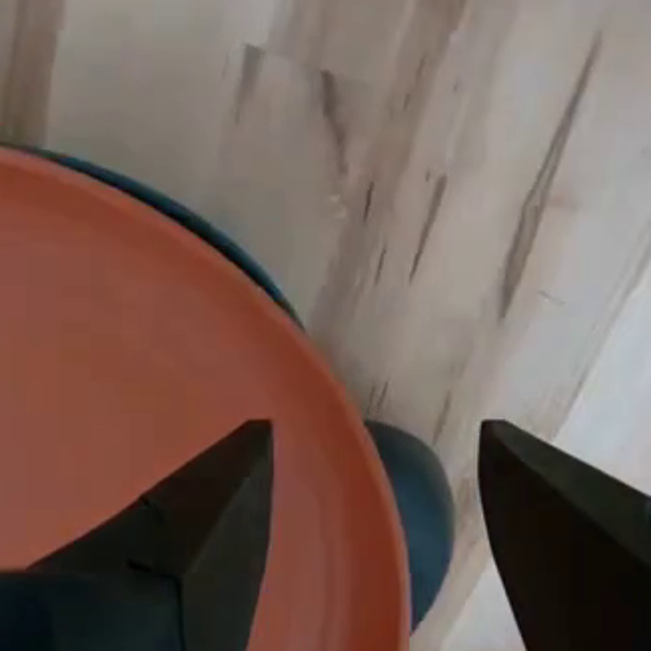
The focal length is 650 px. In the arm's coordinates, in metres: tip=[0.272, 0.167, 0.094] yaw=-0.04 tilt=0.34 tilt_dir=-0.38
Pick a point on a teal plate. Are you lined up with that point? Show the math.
Teal plate: pixel (418, 510)
Where the gripper would land: (251, 251)
Gap right in the picture ≈ 0.043 m
Gap up in the picture ≈ -0.079 m
Picture right, in the arm's axes = (cos(yaw), sin(yaw)) = (cos(-0.04), sin(-0.04)) = (0.999, -0.040)
Picture up, in the arm's axes = (-sin(yaw), cos(yaw)) = (0.040, 0.999)
Move = gap right × picture right + gap up × picture up = 0.043 × (0.999, -0.040) + (-0.079) × (0.040, 0.999) = (0.040, -0.081) m
Target = tip + move = (0.272, 0.167) + (0.040, -0.081) = (0.312, 0.086) m
Distance to move = √(0.040² + (-0.081)²) = 0.090 m
Lined up (within 0.02 m)? 0.090 ≥ 0.02, so no
